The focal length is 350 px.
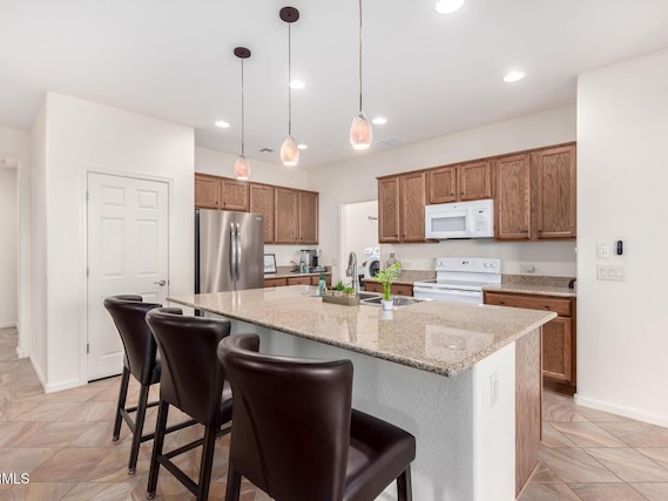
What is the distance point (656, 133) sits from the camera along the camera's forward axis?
2.70 m

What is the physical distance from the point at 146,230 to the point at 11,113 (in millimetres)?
1804

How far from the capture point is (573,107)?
3.70 m

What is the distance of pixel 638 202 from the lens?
2767 mm

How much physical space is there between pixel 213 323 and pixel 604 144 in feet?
10.7

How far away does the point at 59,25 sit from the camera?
221 centimetres

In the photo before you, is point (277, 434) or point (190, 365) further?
point (190, 365)

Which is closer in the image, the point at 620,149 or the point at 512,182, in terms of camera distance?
the point at 620,149

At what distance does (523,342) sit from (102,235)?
3764 mm

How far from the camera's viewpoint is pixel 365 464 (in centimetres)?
114

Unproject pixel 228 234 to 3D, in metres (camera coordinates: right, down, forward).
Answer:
(-1.35, -0.21, 4.45)

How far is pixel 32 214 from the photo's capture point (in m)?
3.95

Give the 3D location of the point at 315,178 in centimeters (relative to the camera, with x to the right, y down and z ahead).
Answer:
(-35, -130, 636)

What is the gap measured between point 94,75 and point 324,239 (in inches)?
157

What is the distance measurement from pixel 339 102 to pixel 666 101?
8.37ft

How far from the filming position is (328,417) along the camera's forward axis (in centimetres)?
97

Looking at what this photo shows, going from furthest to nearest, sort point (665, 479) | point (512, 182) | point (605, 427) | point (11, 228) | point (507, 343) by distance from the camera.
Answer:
point (11, 228)
point (512, 182)
point (605, 427)
point (665, 479)
point (507, 343)

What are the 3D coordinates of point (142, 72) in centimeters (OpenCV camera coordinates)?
(-157, -146, 283)

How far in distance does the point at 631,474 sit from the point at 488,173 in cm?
287

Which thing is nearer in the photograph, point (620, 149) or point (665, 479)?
point (665, 479)

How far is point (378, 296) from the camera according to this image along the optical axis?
2735 mm

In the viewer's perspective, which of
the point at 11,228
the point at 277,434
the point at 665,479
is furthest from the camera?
the point at 11,228

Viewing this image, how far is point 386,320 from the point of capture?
5.78 ft
